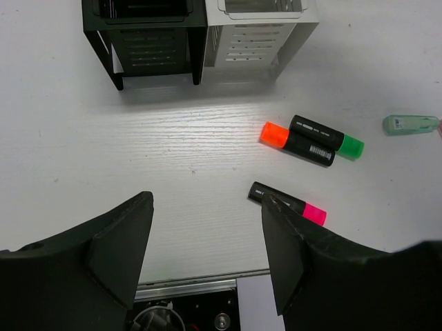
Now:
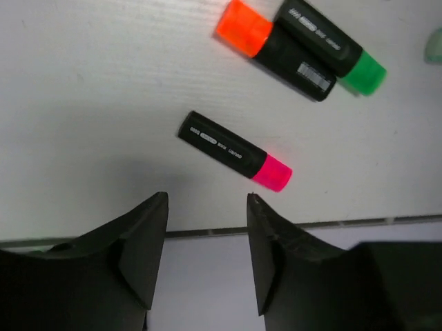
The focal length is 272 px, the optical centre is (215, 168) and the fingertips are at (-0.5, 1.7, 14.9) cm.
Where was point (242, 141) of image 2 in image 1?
[288, 196]
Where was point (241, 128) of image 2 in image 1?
[285, 190]
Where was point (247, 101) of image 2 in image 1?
[285, 172]
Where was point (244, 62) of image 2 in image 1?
[278, 151]
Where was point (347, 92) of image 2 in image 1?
[345, 158]
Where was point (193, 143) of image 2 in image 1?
[258, 200]
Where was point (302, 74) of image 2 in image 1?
[312, 151]
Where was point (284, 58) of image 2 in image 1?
[299, 144]
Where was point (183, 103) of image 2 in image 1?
[249, 178]
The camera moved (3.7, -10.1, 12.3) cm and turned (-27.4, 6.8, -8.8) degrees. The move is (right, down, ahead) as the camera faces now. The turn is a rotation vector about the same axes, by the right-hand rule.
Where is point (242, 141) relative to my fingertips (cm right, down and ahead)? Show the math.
In image 1: (288, 196)
Lens distortion: small
With the camera's turn undone = (288, 196) rotated by (27.4, -6.8, 8.8) degrees = (262, 71)
Shift in y = 71 − 141 = -70 px
Pixels from centre = 71 − 168 = -97 px
Depth = (focal length × move down − pixels from centre × move ahead) ÷ shift = (272 × (-10.1) − (-97) × 12.3) ÷ (-70) = (-2747.2 − (-1193.1)) ÷ (-70) = -1554.1 ÷ (-70) = 22.2 cm
Right of the camera = (x − centre x) × depth ÷ focal length = (242 − 215) × 22.2 ÷ 272 = 2.2 cm
Down from the camera = (y − centre y) × depth ÷ focal length = (141 − 168) × 22.2 ÷ 272 = -2.2 cm
Offset = (right, down, depth) − fingertips = (2.2, -2.2, 22.2) − (-0.5, 1.7, 14.9) = (2.7, -3.9, 7.3) cm
Would closing now pinch that exact spot? no
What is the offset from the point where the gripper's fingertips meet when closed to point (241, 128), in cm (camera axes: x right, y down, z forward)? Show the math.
In image 1: (285, 190)
Lens distortion: small
With the camera's turn undone = (285, 190) rotated by (27.4, -6.8, 8.8) degrees = (261, 64)
Shift in y = 64 − 128 = -64 px
Pixels from centre = 64 − 168 = -104 px
Depth = (focal length × move down − pixels from centre × move ahead) ÷ shift = (272 × (-10.1) − (-104) × 12.3) ÷ (-64) = (-2747.2 − (-1279.2)) ÷ (-64) = -1468 ÷ (-64) = 22.9 cm
Right of the camera = (x − centre x) × depth ÷ focal length = (241 − 215) × 22.9 ÷ 272 = 2.2 cm
Down from the camera = (y − centre y) × depth ÷ focal length = (128 − 168) × 22.9 ÷ 272 = -3.4 cm
Offset = (right, down, depth) − fingertips = (2.2, -3.4, 22.9) − (-0.5, 1.7, 14.9) = (2.7, -5.1, 8.0) cm
Would closing now pinch that exact spot? no
